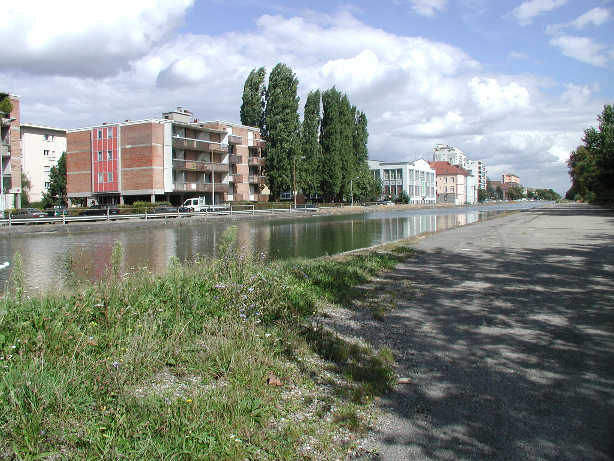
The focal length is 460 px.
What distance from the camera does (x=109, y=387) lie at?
140 inches

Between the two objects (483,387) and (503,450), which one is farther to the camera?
(483,387)

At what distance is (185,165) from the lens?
60.6 meters

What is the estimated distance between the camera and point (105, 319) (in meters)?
4.63

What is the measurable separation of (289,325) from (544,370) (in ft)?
9.03

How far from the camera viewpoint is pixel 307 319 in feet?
20.0

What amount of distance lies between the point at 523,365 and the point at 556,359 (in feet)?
1.43

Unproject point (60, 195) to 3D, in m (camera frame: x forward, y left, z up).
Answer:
(76.44, 40.82, 5.78)

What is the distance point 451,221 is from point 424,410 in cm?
3940

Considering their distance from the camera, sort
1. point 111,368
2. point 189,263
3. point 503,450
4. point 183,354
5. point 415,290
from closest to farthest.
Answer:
point 503,450, point 111,368, point 183,354, point 415,290, point 189,263

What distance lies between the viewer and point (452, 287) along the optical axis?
8.23 m

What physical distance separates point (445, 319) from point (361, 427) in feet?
10.2

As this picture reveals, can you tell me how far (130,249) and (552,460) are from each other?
65.2ft

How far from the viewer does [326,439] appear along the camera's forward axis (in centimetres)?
327

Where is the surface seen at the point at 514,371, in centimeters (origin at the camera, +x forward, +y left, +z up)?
(439, -197, -134)

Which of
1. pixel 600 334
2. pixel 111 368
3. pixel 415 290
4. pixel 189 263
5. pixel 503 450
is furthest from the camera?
pixel 189 263

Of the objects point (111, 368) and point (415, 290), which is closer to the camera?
point (111, 368)

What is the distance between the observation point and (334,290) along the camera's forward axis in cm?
782

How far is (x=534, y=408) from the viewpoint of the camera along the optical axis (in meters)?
3.68

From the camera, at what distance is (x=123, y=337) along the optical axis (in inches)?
175

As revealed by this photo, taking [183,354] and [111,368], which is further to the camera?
[183,354]

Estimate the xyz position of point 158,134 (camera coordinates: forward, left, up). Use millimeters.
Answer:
(58344, 18734, 12066)

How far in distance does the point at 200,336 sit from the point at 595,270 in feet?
27.5
